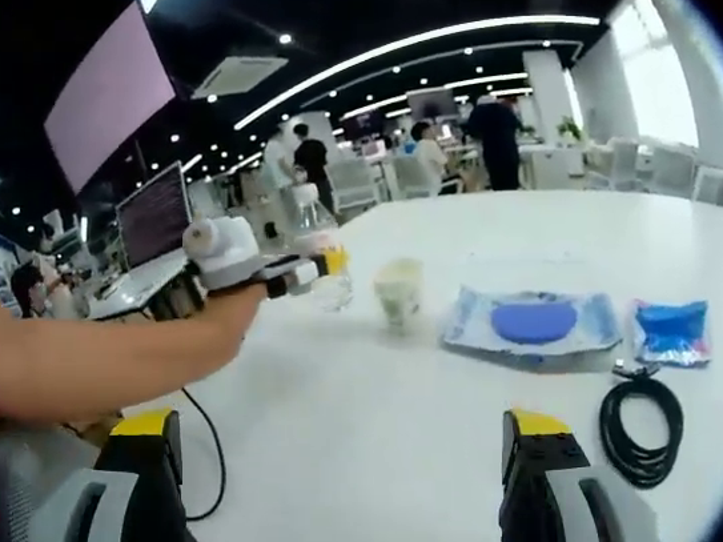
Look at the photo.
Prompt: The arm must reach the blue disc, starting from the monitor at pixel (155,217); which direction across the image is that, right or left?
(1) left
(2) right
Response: (2)

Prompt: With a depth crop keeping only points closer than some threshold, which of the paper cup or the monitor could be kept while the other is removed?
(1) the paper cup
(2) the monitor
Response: (1)

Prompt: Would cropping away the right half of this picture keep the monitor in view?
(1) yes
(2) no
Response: (1)

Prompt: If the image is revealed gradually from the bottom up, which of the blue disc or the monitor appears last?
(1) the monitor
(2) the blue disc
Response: (1)

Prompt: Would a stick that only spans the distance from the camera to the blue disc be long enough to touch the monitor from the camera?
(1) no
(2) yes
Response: (1)

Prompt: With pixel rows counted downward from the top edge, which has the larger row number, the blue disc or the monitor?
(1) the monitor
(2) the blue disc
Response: (2)

